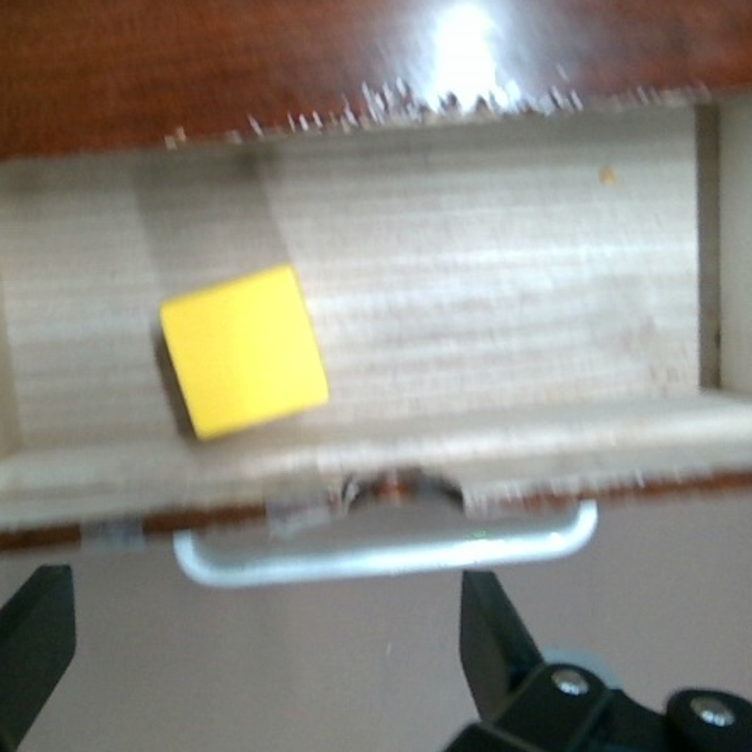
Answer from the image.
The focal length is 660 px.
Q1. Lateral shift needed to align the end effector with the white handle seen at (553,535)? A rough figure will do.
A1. right: 0.11 metres

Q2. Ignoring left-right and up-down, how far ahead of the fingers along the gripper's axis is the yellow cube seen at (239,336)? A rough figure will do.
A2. around 0.07 metres

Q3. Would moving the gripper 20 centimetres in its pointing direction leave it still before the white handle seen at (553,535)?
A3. no

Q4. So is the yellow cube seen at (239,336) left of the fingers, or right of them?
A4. left

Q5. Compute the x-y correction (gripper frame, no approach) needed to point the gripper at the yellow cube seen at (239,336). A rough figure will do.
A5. left: 0.02 metres; up: 0.06 metres

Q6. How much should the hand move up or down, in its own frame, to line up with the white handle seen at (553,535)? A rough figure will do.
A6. down: 0.03 metres

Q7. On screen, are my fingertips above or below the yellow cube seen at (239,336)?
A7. below

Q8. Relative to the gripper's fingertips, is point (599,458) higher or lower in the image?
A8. higher

